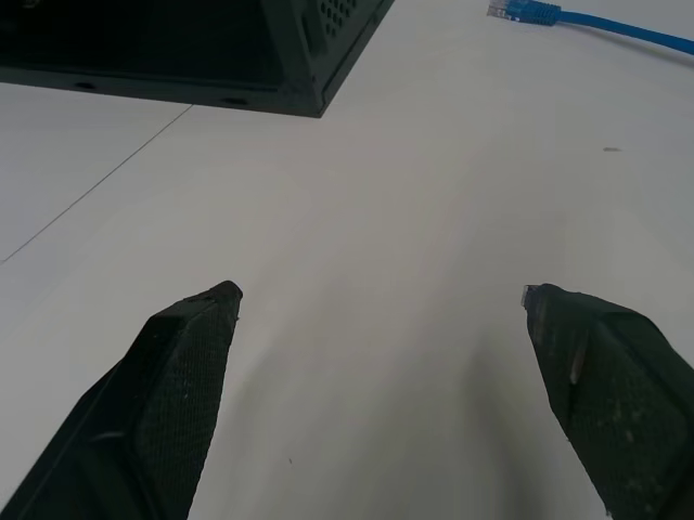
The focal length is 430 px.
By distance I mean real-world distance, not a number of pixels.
From the point at (157,90) to the point at (614,428) it is 28.7 centimeters.
Between the point at (372,178) and the point at (630,404), the more distant from the lens is the point at (372,178).
The distance from the camera to the point at (372,443) is 13.3 centimeters.
The Euclidean distance from the point at (372,178) to the point at (471,429) measures 12.1 centimeters.
